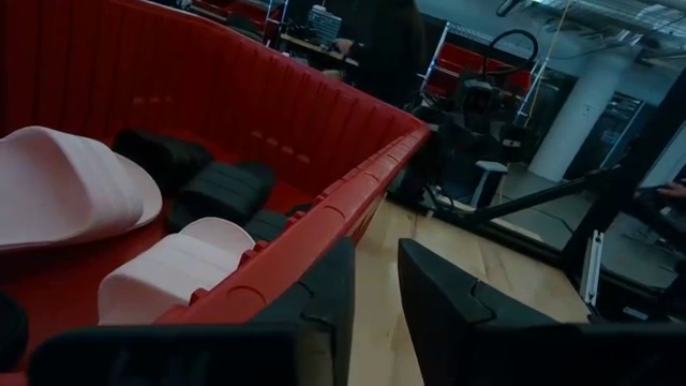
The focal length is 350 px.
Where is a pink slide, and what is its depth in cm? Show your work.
Pixel: (79, 194)
Opposite edges: (80, 136), (80, 241)
Size in the image = 241 - 136 = 105 px
Real size ~ 8.9 cm
Depth = focal length * real size / size in the image = 350 * 8.9 / 105 = 29.7 cm
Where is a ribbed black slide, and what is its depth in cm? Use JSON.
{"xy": [173, 159], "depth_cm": 42.3}
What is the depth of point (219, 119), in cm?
62.5
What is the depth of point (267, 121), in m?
0.604
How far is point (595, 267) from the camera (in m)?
0.648
